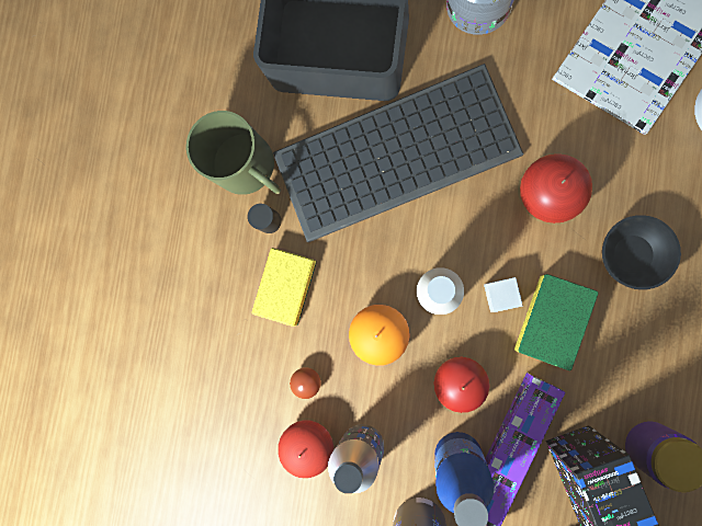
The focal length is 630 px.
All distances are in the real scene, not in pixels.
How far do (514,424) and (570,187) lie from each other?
0.288 m

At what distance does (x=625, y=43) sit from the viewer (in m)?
0.799

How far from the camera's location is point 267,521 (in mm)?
820

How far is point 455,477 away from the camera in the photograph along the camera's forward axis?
2.083 ft

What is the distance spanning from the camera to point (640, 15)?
79.9cm

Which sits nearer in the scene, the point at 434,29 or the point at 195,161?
the point at 195,161

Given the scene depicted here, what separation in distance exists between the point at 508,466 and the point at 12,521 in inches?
26.40

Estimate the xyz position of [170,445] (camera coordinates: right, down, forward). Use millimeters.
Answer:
(-242, 245, 842)

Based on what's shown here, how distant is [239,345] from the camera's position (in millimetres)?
841

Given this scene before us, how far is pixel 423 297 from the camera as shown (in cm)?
70.9

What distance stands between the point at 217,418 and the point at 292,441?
130 mm

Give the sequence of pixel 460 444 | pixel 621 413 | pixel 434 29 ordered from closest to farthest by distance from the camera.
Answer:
1. pixel 460 444
2. pixel 621 413
3. pixel 434 29

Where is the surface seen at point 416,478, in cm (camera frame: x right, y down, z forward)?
(8.3, 27.5, 80.1)

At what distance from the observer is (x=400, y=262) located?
0.823 m

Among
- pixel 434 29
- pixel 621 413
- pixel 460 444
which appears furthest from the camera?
pixel 434 29

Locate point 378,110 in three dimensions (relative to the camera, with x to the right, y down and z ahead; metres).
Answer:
(0.037, -0.201, 0.826)

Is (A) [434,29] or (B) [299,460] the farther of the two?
(A) [434,29]

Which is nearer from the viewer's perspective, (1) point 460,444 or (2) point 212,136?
(1) point 460,444

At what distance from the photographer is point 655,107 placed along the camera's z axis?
0.789 meters

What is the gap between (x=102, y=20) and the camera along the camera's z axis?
0.898 metres

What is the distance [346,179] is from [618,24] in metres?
0.399

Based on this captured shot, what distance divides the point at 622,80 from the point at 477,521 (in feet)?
1.859

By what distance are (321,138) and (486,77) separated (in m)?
0.227
